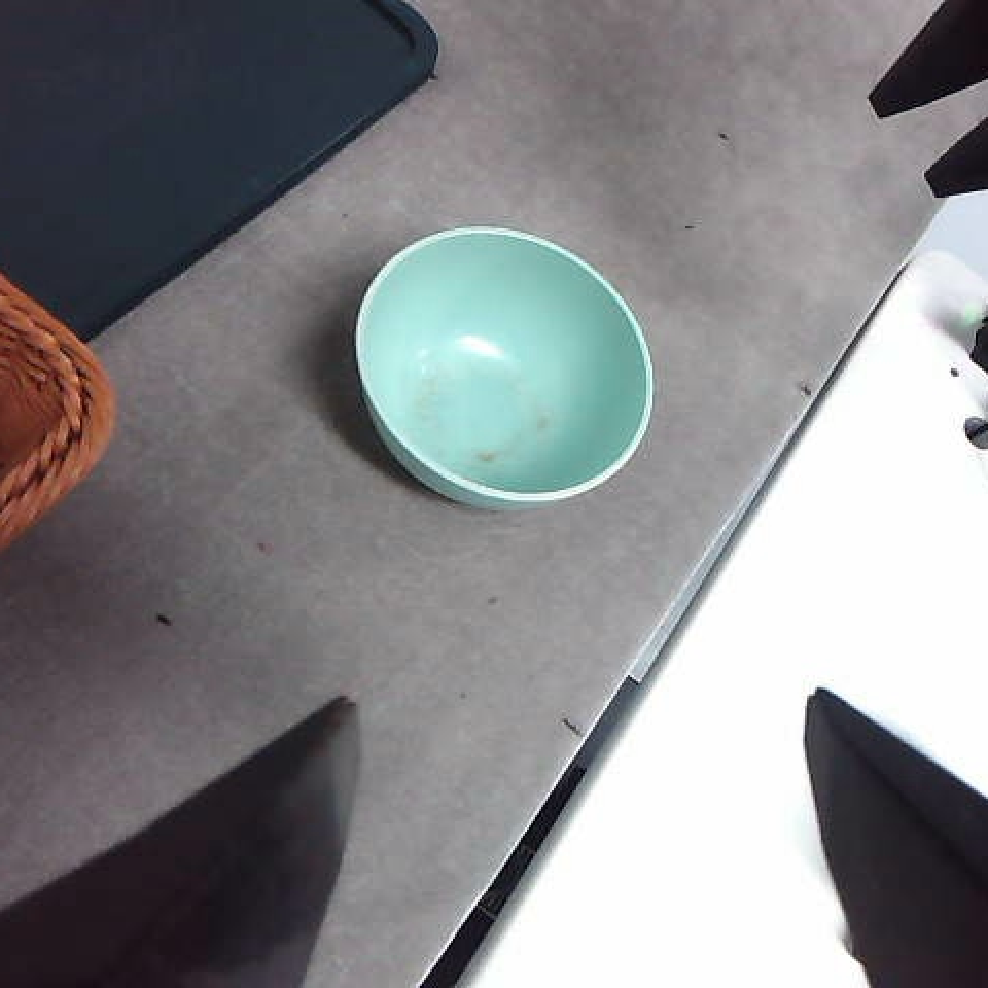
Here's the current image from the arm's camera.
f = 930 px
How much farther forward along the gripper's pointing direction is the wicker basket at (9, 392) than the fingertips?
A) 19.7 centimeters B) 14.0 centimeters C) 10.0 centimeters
A
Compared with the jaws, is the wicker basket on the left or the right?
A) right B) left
B
